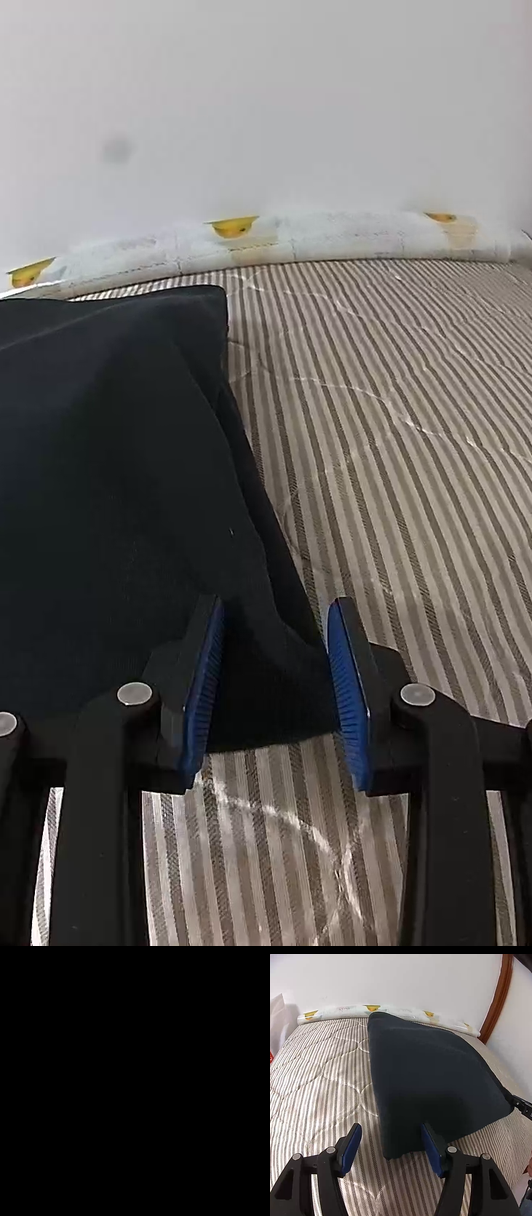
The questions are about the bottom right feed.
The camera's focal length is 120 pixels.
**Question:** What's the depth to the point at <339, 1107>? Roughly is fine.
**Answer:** It's roughly 16cm from the lens.

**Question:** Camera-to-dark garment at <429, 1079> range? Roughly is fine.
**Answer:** Approximately 17cm.

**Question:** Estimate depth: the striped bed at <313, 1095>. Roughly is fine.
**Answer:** About 16cm.

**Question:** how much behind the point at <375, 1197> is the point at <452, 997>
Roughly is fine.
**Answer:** About 35cm further away.

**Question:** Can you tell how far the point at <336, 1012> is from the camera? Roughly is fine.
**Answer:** Estimated at 35cm.

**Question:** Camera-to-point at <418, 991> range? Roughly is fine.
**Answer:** Around 41cm.

